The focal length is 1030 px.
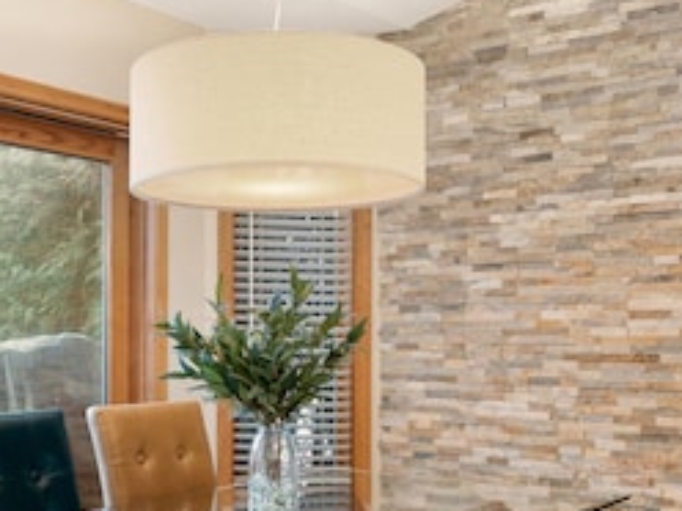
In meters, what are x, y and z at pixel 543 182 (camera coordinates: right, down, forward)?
(0.74, -0.26, 3.96)

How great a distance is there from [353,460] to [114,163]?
1549 mm

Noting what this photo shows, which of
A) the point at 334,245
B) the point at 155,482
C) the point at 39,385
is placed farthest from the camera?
the point at 334,245

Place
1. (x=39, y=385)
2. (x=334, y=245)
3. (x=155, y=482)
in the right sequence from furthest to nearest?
(x=334, y=245), (x=39, y=385), (x=155, y=482)

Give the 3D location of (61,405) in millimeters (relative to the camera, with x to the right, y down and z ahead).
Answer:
(-1012, 542, 3605)

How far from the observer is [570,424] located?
12.5 ft

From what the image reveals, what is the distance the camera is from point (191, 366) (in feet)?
7.90

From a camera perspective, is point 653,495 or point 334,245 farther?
point 334,245

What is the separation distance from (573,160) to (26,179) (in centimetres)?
198

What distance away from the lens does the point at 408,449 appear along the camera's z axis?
4.15 meters

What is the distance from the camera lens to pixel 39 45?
340cm

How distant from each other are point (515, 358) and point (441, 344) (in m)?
0.31

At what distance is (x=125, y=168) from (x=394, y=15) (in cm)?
124

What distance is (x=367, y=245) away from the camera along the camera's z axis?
14.2ft

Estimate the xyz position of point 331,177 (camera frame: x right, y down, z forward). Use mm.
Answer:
(-26, -172, 2337)

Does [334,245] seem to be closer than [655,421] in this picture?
No

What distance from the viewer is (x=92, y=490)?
3634mm

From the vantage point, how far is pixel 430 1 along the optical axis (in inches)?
163

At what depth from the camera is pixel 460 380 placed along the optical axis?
4.06 metres

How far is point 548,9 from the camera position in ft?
13.2

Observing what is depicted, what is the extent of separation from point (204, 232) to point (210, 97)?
2192mm

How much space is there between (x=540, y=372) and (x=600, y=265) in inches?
17.7
